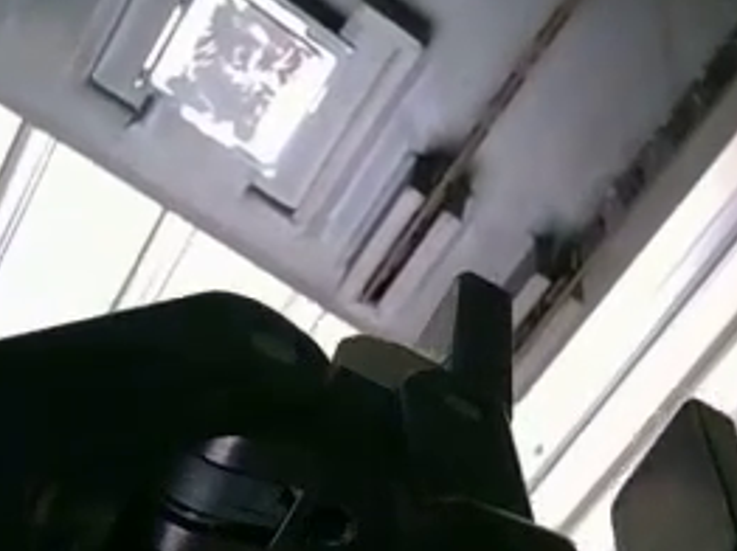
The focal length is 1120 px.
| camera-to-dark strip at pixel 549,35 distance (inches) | 10.4 |
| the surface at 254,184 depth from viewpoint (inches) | 11.1 |
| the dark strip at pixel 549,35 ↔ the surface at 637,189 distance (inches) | 1.7 |
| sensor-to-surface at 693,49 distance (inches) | 10.2 |
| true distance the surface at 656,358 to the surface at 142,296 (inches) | 5.5 |
